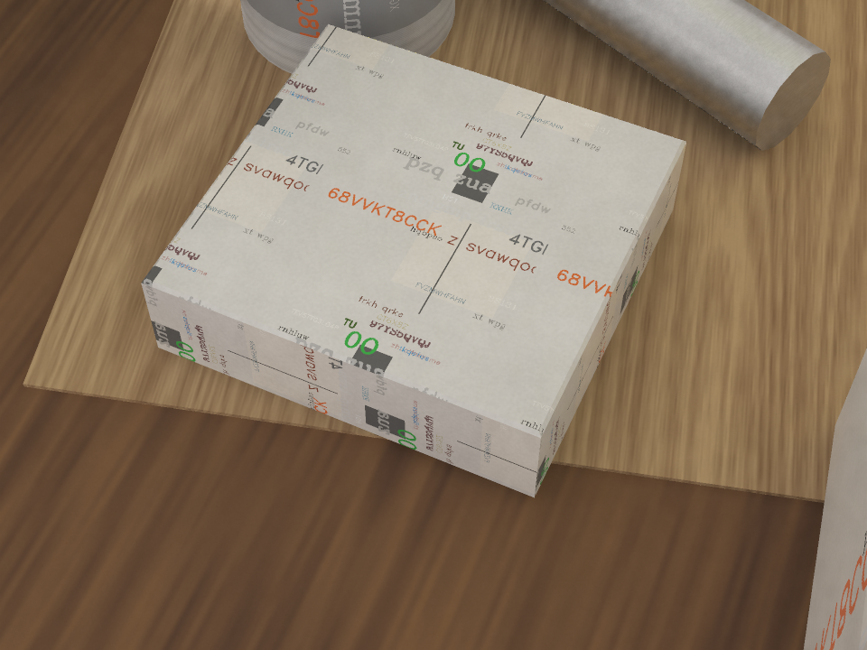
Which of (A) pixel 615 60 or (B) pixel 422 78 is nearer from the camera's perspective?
(B) pixel 422 78

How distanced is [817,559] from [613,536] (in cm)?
4.0

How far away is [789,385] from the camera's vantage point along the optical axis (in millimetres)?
322

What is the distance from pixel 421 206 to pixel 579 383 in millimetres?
51

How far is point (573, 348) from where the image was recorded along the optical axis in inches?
11.72

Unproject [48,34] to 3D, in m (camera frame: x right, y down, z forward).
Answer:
(-0.099, -0.075, 0.386)

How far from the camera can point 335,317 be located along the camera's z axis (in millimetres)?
302

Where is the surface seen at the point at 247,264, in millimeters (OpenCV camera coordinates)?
(-38, -12, 310)

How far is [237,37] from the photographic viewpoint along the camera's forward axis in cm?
38.4

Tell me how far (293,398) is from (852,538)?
0.395ft

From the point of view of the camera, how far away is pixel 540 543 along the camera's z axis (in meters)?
0.302

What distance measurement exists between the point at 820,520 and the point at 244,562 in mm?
116

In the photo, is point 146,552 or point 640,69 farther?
point 640,69

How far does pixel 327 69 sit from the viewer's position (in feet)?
1.125

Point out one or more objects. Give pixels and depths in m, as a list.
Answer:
- box [419,254]: 0.312 m

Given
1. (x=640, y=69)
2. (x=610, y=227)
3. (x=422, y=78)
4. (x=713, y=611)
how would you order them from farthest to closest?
(x=640, y=69) → (x=422, y=78) → (x=610, y=227) → (x=713, y=611)

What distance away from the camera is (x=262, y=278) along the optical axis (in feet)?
1.010

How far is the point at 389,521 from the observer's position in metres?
0.305
